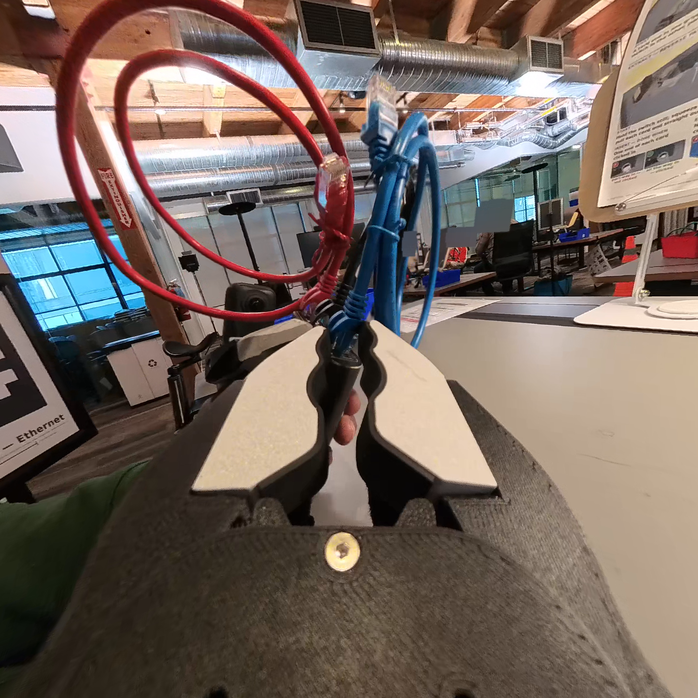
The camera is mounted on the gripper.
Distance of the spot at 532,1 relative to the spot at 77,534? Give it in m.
5.83 m
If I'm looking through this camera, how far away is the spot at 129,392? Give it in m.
3.39 m
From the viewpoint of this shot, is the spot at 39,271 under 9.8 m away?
Yes
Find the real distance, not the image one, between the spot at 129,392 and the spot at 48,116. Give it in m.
3.04 m
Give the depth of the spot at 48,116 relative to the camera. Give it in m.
3.09 m
